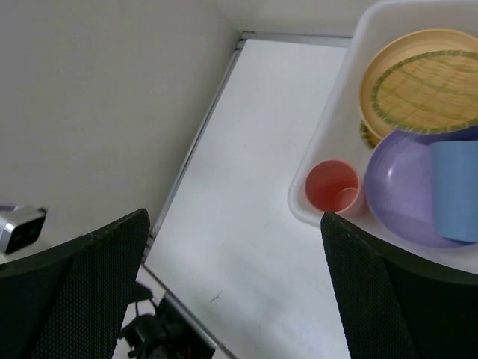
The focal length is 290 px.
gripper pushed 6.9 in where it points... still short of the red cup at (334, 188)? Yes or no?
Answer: yes
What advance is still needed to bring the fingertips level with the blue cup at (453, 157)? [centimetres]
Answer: 18.7 cm
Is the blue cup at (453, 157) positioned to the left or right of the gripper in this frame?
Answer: right
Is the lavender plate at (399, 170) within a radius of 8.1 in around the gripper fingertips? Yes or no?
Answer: no
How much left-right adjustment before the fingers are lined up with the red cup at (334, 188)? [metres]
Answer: right 0.155 m
